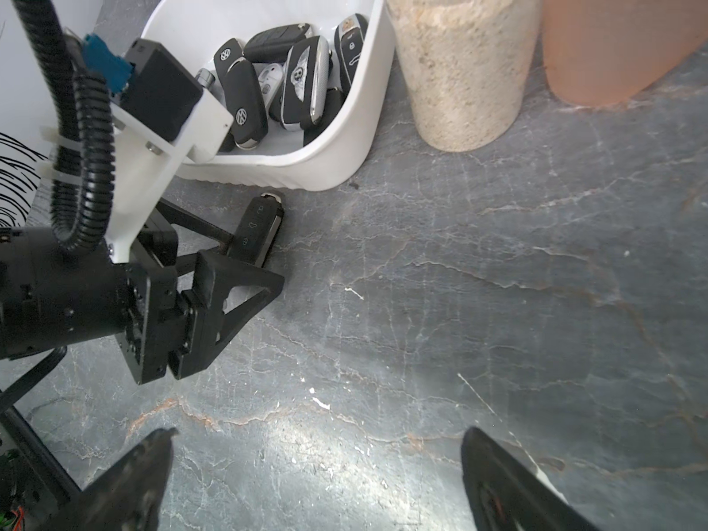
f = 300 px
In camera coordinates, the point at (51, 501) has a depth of 26.0 cm.
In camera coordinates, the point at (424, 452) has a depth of 17.7 cm.
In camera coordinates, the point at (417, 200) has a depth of 20.7 cm.
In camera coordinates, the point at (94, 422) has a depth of 27.6 cm.
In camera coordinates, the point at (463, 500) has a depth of 16.7 cm.
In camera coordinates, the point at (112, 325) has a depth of 15.1 cm.
